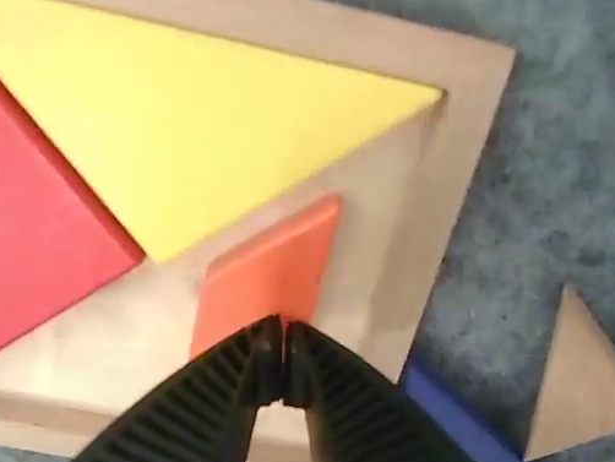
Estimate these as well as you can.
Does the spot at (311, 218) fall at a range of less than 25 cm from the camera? Yes.
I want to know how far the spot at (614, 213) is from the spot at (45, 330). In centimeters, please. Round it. Best guess: 14 cm.
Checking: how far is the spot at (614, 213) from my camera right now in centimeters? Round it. The camera is 12 cm from the spot at (614, 213).
